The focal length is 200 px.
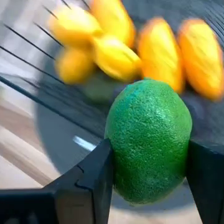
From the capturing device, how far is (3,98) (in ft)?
1.293

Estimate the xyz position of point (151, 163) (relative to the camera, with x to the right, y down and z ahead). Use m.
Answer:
(0.018, 0.023, 0.090)

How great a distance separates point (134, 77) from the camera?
11.06 inches

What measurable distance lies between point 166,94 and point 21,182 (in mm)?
333

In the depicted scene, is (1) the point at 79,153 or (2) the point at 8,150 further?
(2) the point at 8,150

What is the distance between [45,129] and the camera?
0.355 metres

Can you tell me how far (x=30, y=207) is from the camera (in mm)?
35

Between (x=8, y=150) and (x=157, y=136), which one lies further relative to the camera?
(x=8, y=150)

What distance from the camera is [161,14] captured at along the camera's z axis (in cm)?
32.8

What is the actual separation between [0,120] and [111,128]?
350 millimetres

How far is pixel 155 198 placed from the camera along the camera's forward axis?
0.314ft

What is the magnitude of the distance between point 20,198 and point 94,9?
1.059 feet

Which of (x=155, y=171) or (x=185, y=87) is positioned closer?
(x=155, y=171)

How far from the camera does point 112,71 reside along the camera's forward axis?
0.882 feet

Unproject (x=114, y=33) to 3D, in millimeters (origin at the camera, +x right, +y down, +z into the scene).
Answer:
(4, -113, 290)

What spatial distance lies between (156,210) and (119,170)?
224 millimetres

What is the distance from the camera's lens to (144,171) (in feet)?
0.299
